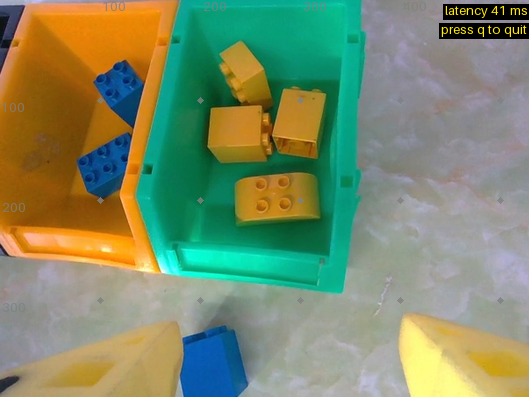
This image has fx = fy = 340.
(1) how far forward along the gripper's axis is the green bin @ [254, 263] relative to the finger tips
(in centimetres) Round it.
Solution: 11 cm.
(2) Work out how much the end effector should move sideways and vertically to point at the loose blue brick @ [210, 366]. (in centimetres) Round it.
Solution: Left by 5 cm, down by 11 cm.
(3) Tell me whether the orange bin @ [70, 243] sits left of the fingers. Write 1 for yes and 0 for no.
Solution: 1
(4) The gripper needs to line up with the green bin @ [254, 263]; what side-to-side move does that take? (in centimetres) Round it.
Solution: Left by 2 cm.
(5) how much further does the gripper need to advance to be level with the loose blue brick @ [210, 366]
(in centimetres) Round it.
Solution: 8 cm.
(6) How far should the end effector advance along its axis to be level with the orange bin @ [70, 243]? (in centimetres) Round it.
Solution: 13 cm.
